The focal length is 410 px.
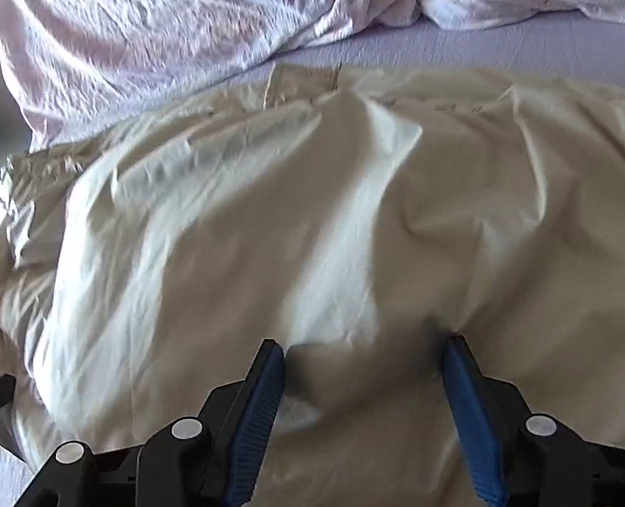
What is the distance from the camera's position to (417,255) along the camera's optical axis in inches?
4.29

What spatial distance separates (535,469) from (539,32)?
0.27 meters

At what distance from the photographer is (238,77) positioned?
30.8cm

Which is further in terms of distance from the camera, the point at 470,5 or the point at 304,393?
the point at 470,5

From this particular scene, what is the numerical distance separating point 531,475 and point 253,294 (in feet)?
0.29

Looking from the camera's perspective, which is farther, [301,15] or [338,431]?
[301,15]

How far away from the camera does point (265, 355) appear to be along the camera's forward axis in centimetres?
10.3

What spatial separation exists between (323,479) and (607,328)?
94 mm

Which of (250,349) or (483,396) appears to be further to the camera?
(250,349)

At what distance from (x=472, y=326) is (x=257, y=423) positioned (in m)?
0.06

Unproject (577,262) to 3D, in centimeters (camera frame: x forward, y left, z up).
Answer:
(10.5, -7.9, -0.3)

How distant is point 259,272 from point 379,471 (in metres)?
0.07

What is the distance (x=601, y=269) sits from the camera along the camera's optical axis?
0.10m

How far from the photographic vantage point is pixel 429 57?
0.796 feet

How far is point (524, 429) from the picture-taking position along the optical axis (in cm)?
6.6

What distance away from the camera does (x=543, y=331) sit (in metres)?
0.10

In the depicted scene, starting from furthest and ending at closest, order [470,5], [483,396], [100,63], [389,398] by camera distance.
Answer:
[100,63]
[470,5]
[389,398]
[483,396]

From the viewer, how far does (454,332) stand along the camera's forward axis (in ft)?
0.34

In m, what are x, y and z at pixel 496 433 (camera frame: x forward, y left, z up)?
(0.068, -0.034, -0.035)

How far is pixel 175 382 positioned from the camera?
11.6 cm

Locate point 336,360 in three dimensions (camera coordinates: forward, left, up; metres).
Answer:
(0.105, -0.006, -0.028)

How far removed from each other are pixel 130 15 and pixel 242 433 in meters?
0.33

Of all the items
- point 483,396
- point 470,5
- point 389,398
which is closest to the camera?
point 483,396
